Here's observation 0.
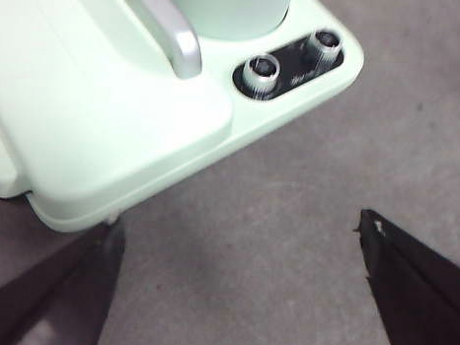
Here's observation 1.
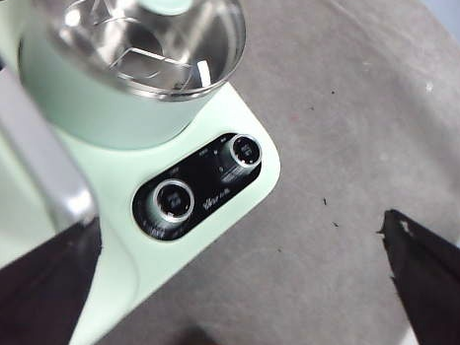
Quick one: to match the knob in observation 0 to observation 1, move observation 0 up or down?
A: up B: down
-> B
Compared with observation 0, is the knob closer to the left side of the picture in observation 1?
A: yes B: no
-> A
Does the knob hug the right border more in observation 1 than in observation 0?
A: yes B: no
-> B
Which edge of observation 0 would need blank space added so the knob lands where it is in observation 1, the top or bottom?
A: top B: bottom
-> A
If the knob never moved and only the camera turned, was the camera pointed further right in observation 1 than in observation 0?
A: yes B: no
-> A
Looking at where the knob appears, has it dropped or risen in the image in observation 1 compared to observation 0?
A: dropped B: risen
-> A
